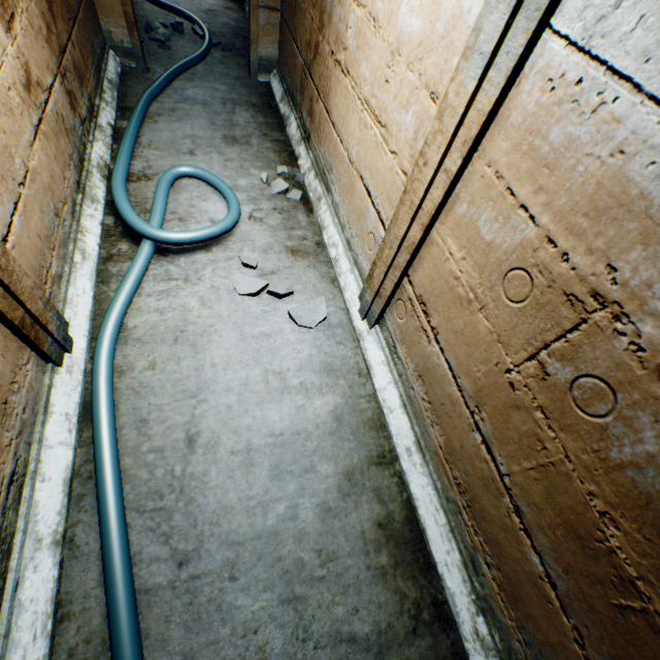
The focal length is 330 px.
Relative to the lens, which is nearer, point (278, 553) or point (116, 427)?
point (278, 553)

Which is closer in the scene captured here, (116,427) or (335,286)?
(116,427)

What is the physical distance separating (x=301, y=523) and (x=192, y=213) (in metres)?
2.20

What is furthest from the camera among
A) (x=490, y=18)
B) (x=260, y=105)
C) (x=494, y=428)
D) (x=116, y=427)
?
(x=260, y=105)

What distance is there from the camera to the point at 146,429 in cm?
163

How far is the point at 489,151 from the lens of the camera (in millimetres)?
1093

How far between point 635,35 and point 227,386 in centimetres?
190

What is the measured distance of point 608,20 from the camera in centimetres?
74

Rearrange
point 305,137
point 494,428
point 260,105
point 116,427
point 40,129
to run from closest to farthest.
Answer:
point 494,428, point 116,427, point 40,129, point 305,137, point 260,105

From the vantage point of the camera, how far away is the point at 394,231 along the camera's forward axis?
5.29ft

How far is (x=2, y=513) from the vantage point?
45.1 inches

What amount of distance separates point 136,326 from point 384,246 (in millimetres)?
1479

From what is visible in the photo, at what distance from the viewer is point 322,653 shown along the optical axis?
51.7 inches

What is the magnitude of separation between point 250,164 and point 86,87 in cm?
128

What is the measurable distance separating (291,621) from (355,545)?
383mm

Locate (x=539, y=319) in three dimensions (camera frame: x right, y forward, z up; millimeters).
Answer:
(627, 986, 32)

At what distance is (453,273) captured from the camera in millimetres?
1330

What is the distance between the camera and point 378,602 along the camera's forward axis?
1436 millimetres

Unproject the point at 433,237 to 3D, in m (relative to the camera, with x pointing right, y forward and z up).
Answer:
(0.45, 1.42, 0.40)

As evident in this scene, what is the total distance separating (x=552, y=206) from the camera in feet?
2.99

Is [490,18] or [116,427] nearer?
[490,18]

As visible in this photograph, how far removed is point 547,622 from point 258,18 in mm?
4952

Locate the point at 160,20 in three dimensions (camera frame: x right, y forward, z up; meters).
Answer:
(-2.18, 4.23, 3.98)
